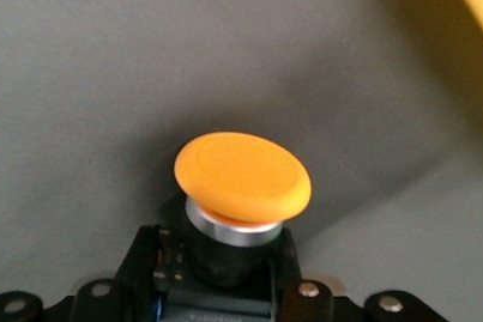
Q: the orange-yellow button how wide
Measure in mm. Digits only.
A: 41
Q: How far from the camera would you say the orange-yellow button is, in mm? Digits only.
A: 135
